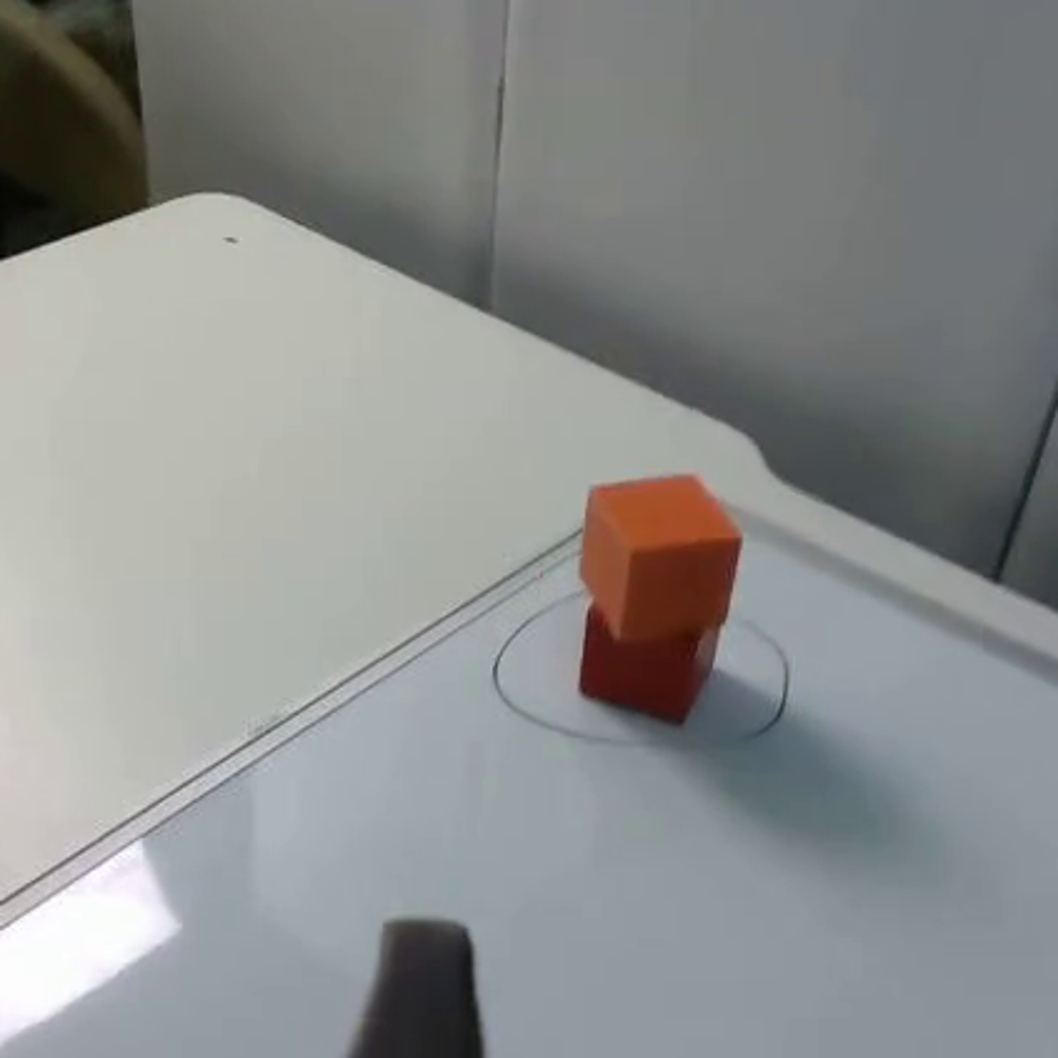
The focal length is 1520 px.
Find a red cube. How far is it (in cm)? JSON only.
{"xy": [644, 669], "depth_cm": 67.4}
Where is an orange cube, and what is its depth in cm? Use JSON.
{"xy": [661, 549], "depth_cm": 62.2}
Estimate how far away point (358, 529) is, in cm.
80.8
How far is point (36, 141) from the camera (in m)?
2.05
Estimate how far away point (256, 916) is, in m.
0.60
